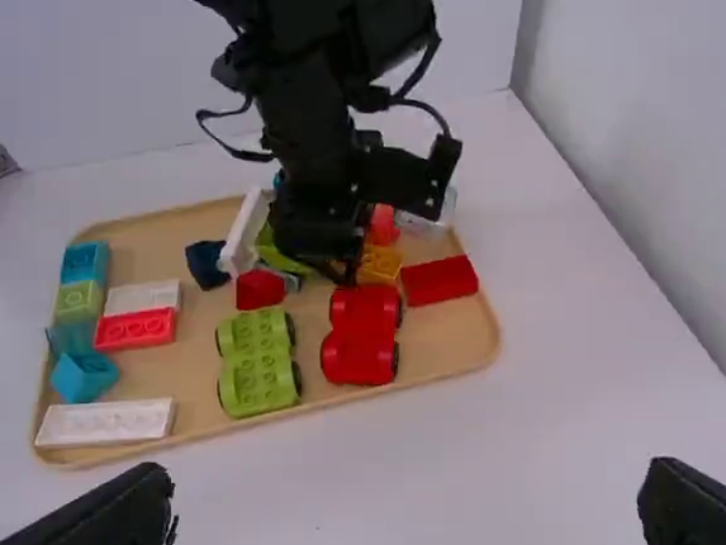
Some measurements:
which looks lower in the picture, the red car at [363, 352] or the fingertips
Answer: In the picture, the fingertips appear lower than the red car at [363, 352].
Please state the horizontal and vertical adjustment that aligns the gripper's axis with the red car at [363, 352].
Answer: In the gripper's frame, pointing the fingers straight at the red car at [363, 352] calls for a shift of 0.036 meters left and 0.134 meters down.
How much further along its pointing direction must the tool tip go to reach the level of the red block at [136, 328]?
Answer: Around 0.310 meters to go.
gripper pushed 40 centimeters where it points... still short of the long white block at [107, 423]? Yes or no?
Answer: No.
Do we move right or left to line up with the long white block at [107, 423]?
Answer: Left.
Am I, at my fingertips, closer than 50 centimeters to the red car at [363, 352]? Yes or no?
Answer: Yes.
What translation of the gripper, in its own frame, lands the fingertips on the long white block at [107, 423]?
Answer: Move 0.231 meters left, 0.174 meters down and 0.230 meters forward.
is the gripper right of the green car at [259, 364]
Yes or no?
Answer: Yes.
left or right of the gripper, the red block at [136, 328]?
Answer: Hmm, left.
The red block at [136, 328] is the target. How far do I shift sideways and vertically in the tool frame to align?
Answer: In the end effector's frame, pointing the fingers straight at the red block at [136, 328] calls for a shift of 0.239 meters left and 0.134 meters down.
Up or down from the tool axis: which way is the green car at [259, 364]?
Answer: In the gripper's own frame, pointing straight at the green car at [259, 364] requires the gripper to move down.
